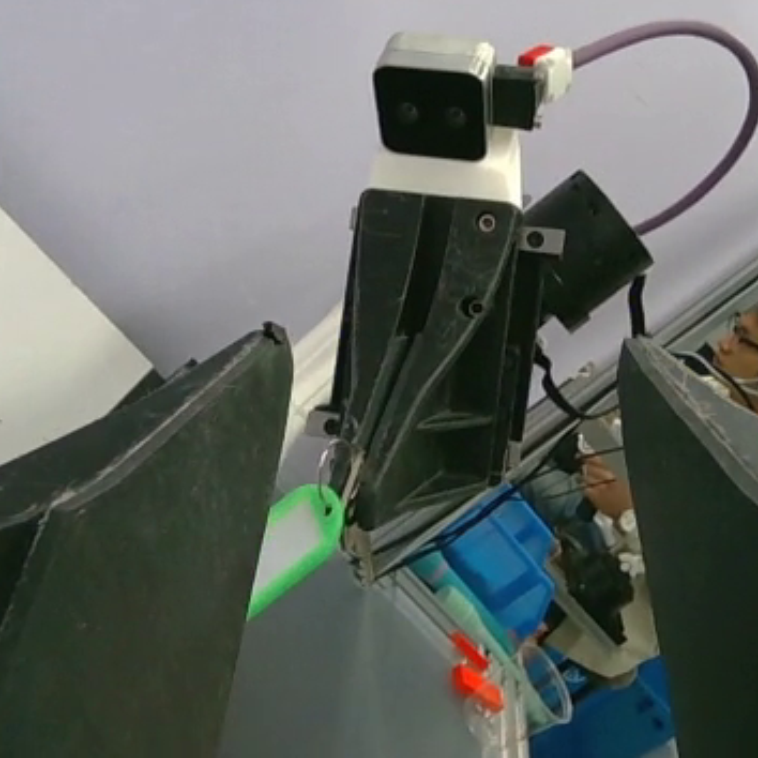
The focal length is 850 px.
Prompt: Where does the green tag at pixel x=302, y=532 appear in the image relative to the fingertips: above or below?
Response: Below

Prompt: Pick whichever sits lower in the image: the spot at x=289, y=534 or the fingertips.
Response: The spot at x=289, y=534

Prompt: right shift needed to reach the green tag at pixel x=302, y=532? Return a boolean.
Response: False

